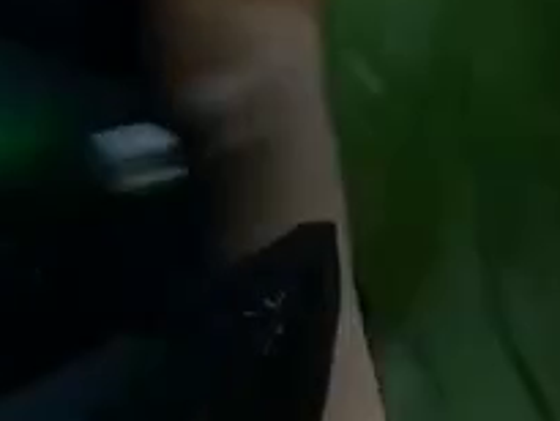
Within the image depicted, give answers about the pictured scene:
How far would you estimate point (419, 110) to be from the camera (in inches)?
4.75

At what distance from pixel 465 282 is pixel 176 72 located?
0.197 feet

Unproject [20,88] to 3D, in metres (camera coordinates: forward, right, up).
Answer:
(0.135, -0.036, 0.018)

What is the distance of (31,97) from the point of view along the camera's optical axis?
0.135m

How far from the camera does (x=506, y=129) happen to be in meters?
0.116

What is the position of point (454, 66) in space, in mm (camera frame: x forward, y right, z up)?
(115, 23, 19)

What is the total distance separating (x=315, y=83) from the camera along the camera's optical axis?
0.137 m

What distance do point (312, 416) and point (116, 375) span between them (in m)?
0.033

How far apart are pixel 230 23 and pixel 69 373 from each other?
0.079 metres

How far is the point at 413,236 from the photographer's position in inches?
5.11

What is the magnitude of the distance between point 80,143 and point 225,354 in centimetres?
6.8

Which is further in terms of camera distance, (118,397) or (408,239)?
(408,239)

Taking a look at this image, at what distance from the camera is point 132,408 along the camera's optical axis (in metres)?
0.067

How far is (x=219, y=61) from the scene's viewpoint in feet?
0.481

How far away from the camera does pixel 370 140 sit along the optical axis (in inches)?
5.04

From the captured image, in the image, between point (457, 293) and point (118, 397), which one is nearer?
point (118, 397)

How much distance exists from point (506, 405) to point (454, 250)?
28mm

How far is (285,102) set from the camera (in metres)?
0.143

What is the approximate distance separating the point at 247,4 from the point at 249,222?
4.0 centimetres

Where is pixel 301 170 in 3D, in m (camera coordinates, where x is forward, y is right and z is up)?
(0.148, 0.004, 0.007)
